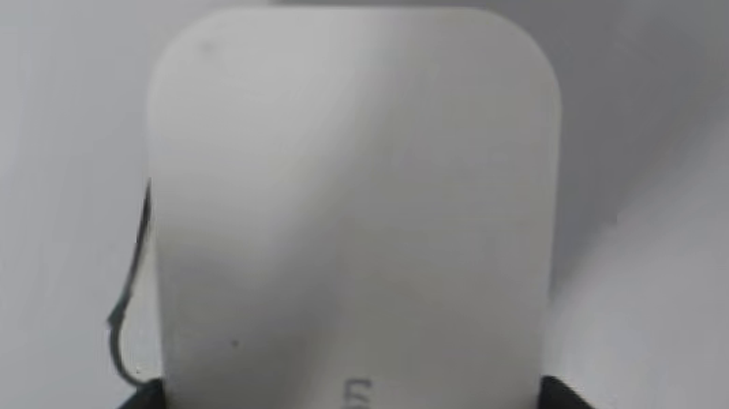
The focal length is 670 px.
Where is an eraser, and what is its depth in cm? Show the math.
Pixel: (352, 254)
Edges: (160, 321), (544, 321)
Apparent size = 544 - 160 = 384 px
Real size ≈ 6.0 cm
Depth = focal length × real size / apparent size = 670 × 6.0 / 384 = 10.5 cm
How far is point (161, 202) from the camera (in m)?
0.100
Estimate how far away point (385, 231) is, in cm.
10.1
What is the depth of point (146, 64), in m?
0.173
